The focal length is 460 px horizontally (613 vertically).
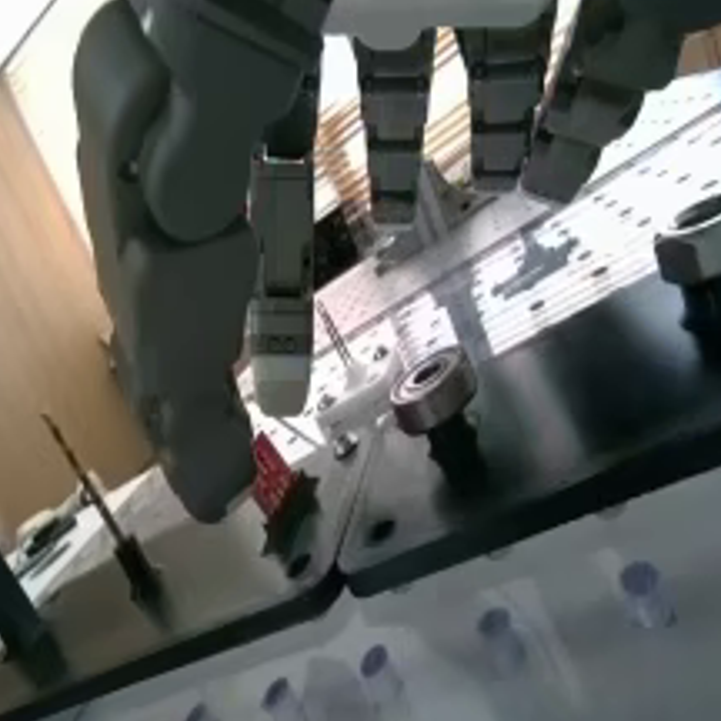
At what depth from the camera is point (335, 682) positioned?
0.097 meters

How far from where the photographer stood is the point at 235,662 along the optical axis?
12.4 cm

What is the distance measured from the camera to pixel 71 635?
0.180 metres

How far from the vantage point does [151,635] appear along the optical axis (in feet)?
0.464

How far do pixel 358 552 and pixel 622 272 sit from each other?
0.127m

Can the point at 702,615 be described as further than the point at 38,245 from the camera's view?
No

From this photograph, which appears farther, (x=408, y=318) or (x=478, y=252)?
(x=478, y=252)

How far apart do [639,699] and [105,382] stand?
3570mm

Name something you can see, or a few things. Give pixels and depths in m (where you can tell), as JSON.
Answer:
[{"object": "metal ring", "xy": [432, 392]}, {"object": "pale bracket", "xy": [372, 392], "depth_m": 0.211}]

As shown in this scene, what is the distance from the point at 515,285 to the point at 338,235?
244.2 centimetres

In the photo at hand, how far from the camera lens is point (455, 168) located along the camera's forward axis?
2.588 m

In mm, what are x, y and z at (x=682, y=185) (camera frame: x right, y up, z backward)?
(144, 59, -202)

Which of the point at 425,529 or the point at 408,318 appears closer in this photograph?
the point at 425,529

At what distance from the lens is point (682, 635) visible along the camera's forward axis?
6.6 centimetres

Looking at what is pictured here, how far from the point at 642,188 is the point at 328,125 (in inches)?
105.53

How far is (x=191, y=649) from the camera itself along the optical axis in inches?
5.07

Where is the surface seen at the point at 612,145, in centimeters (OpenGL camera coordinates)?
(20.2, 13.0, -36.4)

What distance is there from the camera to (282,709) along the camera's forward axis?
0.100 m
